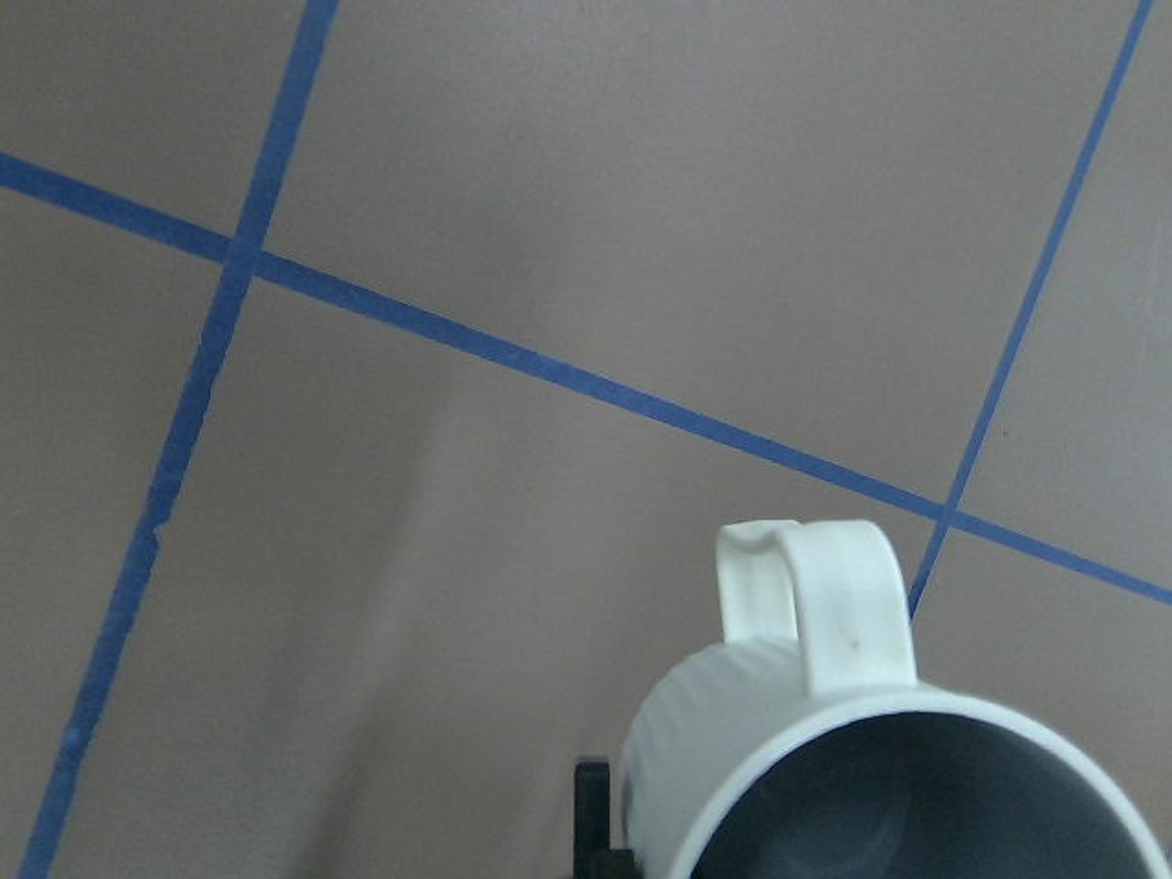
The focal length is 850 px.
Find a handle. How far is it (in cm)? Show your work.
Location: (819, 585)
Endpoints: (805, 526), (824, 692)
Span in pixels = √((824 - 805)² + (692 - 526)²) = 167 px
Actual span ≈ 3.0 cm
Depth = focal length × actual span / span in pixels = 850 × 3.0 / 167 = 15.3 cm
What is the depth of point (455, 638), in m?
0.366
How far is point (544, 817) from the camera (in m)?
0.406
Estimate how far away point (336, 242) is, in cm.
31.2
